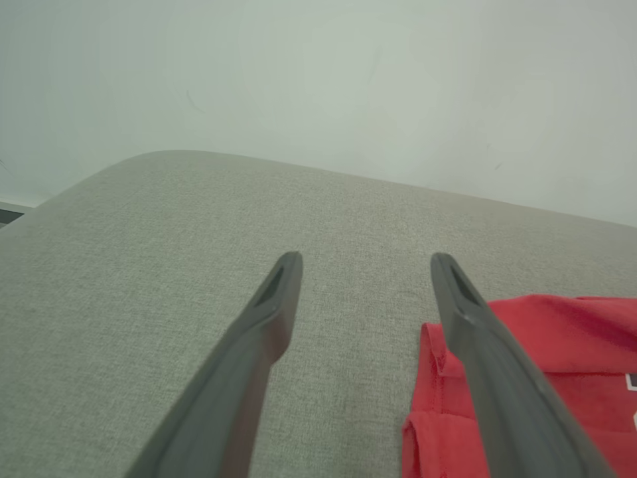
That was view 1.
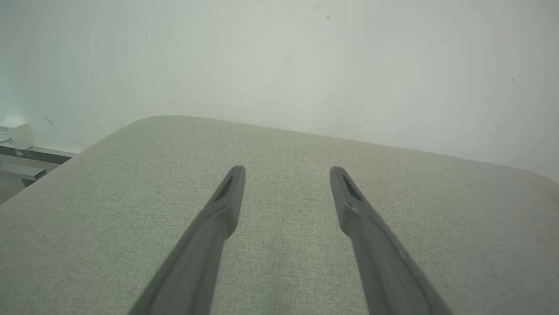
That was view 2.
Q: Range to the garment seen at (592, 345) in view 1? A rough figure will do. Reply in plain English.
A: About 0.19 meters from the camera.
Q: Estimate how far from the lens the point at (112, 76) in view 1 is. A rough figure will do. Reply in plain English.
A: I'd say 0.61 meters.
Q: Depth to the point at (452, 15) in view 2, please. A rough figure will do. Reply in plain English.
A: Around 0.50 meters.
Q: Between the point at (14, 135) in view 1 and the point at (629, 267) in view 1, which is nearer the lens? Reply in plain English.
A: The point at (629, 267) in view 1 is in front.
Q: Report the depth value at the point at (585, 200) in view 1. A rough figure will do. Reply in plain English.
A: Looks like 0.58 meters.
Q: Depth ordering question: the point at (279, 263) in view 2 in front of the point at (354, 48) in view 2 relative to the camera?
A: Yes
